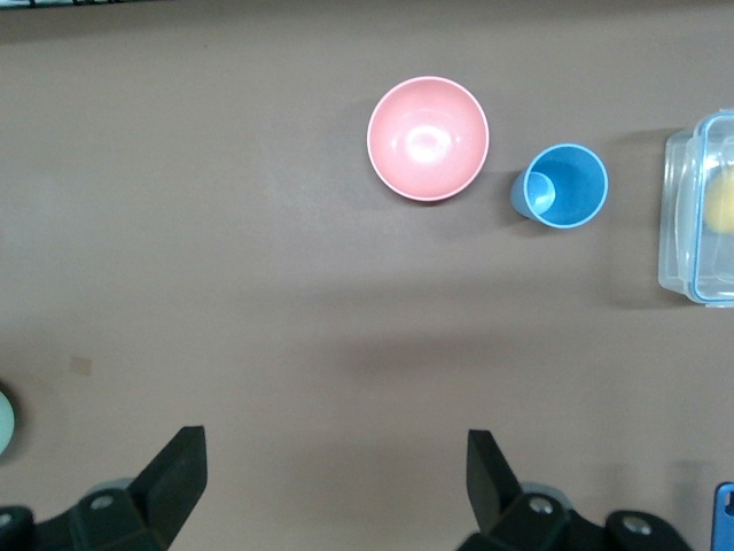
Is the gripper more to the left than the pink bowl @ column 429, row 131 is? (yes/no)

yes

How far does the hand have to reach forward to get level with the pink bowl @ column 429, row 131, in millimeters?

The approach depth from the fingertips to the pink bowl @ column 429, row 131 is about 393 millimeters.

